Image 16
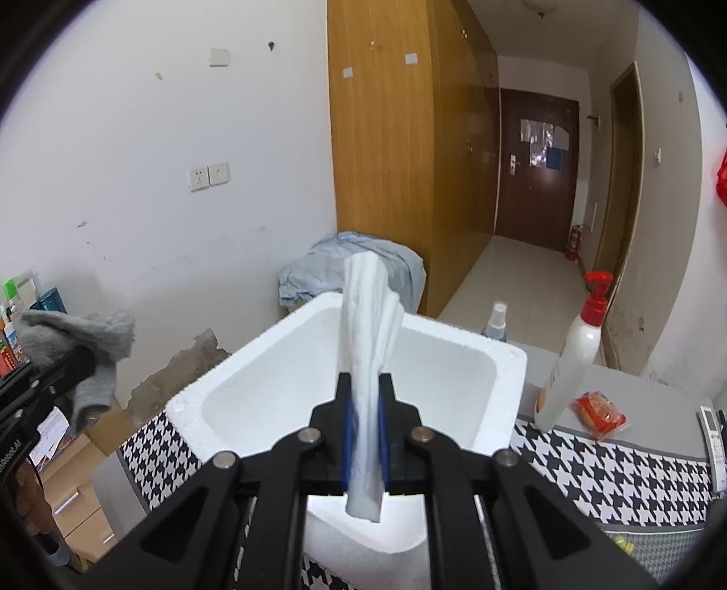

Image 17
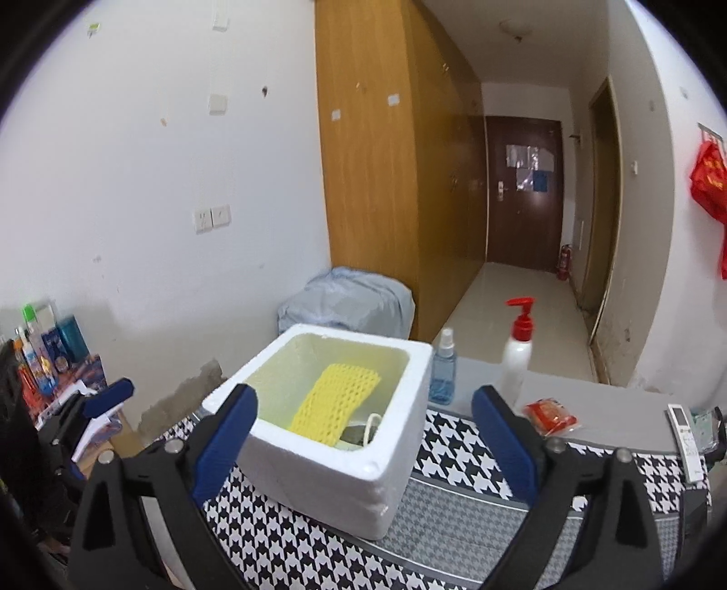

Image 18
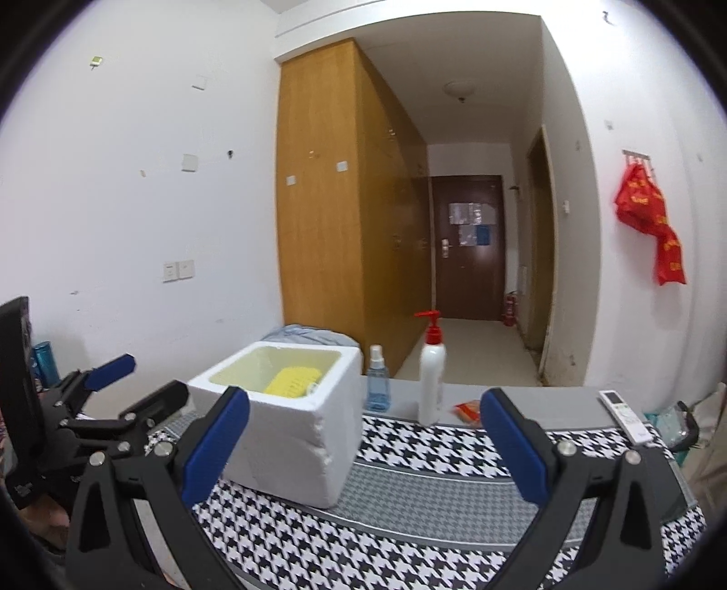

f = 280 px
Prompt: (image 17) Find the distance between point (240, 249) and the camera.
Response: Looks like 118.1 cm.

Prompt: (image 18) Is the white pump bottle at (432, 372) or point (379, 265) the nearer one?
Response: That would be the white pump bottle at (432, 372).

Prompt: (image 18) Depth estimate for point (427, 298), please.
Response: I'd say 357.7 cm.

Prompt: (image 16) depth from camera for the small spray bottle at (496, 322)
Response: Roughly 29.4 cm from the viewpoint.

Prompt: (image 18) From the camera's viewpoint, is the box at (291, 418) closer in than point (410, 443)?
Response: yes

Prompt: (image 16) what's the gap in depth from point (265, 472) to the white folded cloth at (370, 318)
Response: Just about 5.7 cm.

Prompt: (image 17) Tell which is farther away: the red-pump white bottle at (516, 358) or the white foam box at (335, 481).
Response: Farther: the red-pump white bottle

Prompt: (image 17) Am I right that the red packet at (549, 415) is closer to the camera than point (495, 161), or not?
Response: yes

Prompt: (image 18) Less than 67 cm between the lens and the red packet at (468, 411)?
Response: yes

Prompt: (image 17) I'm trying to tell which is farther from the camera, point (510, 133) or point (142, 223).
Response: Point (510, 133) is more distant.

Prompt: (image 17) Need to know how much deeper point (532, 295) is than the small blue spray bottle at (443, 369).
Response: About 213.0 cm further away.

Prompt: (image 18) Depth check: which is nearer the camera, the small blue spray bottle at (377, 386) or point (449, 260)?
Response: Going with the small blue spray bottle at (377, 386).

